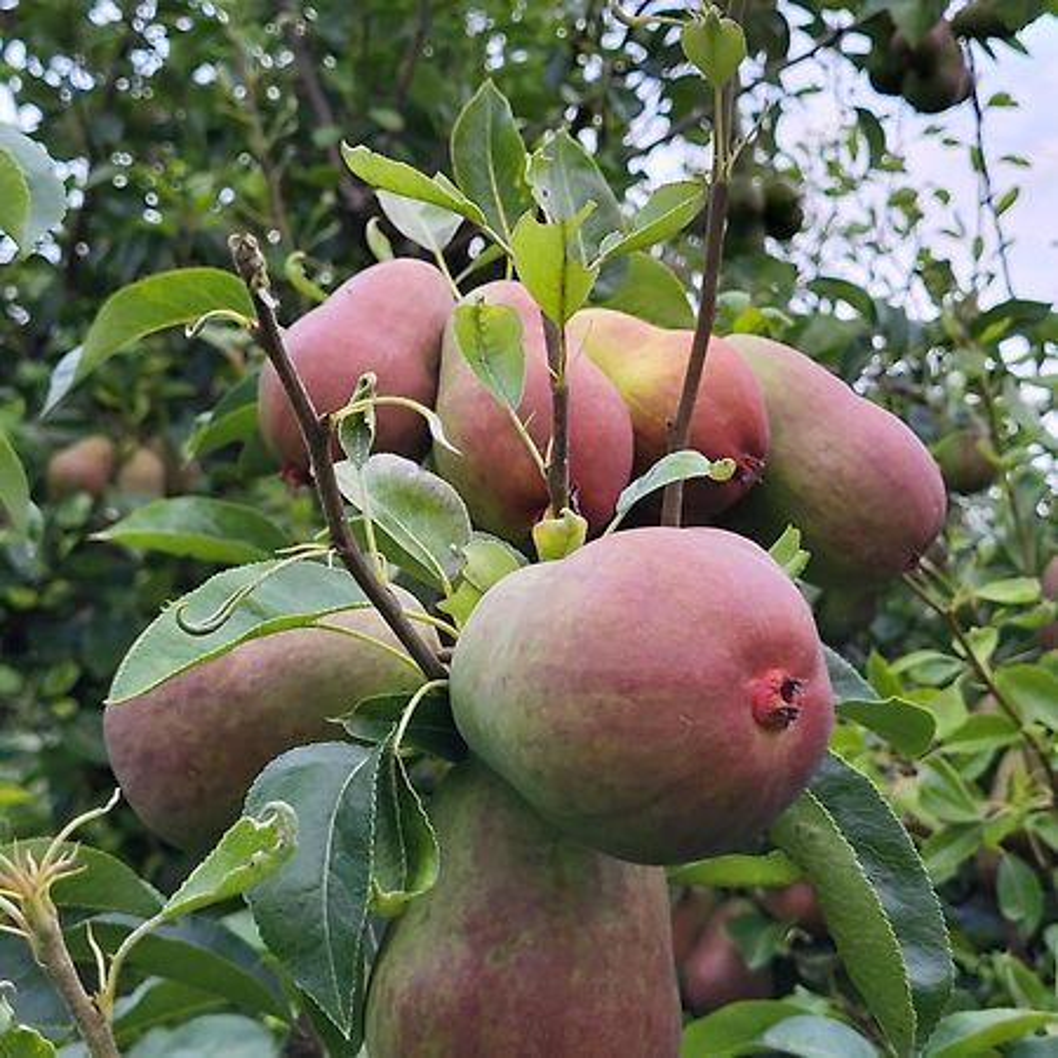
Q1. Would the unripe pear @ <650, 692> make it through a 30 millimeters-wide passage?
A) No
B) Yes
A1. A

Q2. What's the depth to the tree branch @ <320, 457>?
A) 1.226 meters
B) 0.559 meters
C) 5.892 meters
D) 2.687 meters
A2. B

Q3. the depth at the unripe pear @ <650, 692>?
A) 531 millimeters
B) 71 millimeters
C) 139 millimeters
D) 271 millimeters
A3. A

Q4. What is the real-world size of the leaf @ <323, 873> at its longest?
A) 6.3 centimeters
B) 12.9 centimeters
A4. A

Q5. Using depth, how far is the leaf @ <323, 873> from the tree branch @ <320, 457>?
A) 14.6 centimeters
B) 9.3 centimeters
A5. B

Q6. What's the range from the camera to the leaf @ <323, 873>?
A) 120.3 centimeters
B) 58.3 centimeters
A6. B

